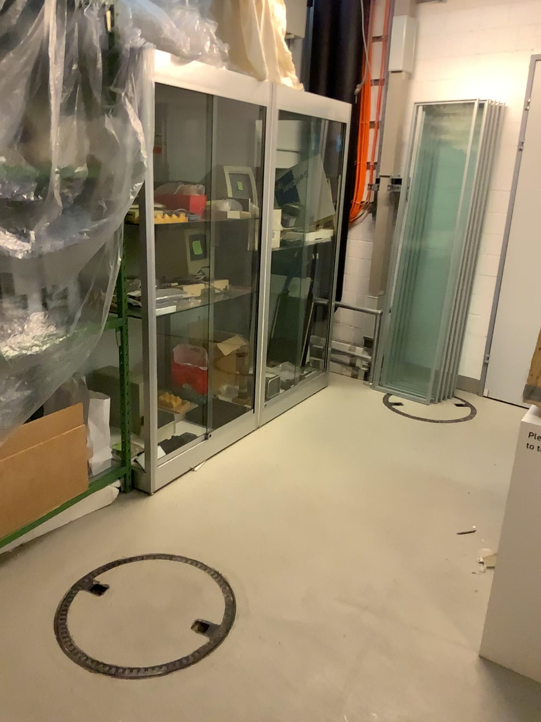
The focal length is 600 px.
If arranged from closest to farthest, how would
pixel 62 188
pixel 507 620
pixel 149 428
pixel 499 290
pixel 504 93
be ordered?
pixel 507 620, pixel 62 188, pixel 149 428, pixel 504 93, pixel 499 290

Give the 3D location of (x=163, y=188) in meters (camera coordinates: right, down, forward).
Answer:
(-0.52, -0.81, 2.96)

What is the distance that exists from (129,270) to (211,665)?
1.59 meters

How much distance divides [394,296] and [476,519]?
216 centimetres

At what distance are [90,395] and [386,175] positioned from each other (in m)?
3.16

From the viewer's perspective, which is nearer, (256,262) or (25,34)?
(25,34)

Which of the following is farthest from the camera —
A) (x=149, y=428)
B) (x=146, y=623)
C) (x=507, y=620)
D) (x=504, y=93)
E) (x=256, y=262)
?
(x=504, y=93)

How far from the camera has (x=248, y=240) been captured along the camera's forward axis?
12.0ft

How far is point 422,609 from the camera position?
2246 millimetres

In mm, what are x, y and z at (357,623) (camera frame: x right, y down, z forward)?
(320, 976, 2166)

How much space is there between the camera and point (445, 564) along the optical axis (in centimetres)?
251

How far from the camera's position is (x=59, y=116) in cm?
216

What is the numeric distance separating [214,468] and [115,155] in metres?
1.68

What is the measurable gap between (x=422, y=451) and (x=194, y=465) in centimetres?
136

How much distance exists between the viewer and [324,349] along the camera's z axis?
197 inches

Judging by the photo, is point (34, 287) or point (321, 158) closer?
point (34, 287)

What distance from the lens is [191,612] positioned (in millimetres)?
2182

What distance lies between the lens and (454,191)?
13.3ft

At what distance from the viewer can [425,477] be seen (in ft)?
10.7

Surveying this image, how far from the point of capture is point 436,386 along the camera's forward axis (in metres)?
4.38

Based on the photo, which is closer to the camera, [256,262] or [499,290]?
[256,262]

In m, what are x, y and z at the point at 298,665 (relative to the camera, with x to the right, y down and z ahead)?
(0.10, 1.03, 1.98)

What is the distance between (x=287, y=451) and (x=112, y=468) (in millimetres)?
1055
